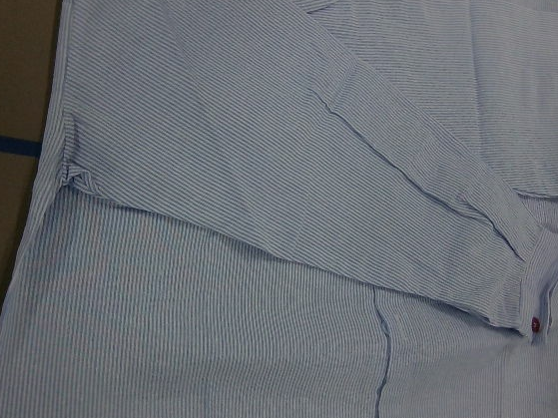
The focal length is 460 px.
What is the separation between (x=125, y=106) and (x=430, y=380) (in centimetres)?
31.9

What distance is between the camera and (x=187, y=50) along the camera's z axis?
33.1cm

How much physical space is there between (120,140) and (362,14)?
0.765ft

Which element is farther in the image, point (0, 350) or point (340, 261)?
point (340, 261)

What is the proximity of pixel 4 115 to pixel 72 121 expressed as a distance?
0.04m

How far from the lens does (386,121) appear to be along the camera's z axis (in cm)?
39.4

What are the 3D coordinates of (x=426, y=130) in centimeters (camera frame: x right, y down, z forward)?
(12.9, -6.9, 41.1)

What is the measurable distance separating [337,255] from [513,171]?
20.8 centimetres

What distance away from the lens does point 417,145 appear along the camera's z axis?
0.40 meters

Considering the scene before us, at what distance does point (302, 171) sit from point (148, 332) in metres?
0.16

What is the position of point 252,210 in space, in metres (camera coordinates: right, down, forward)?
(-0.020, 0.001, 0.337)

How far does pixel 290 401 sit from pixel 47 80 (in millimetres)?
277

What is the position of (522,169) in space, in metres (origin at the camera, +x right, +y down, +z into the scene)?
(0.234, -0.038, 0.453)

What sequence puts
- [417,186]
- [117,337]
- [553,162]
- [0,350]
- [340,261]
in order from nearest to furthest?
[0,350] < [117,337] < [340,261] < [417,186] < [553,162]

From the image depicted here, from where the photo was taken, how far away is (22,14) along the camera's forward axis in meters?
0.29

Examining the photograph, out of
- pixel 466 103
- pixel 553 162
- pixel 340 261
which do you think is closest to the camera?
pixel 340 261

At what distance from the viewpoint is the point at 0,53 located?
0.28 meters

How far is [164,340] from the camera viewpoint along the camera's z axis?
0.997 feet

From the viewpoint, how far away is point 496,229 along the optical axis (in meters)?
0.43

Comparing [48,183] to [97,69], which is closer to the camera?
[48,183]

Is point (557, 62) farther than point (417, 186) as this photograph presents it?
Yes

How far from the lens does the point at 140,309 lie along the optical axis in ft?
0.99

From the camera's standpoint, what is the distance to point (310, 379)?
0.34 metres
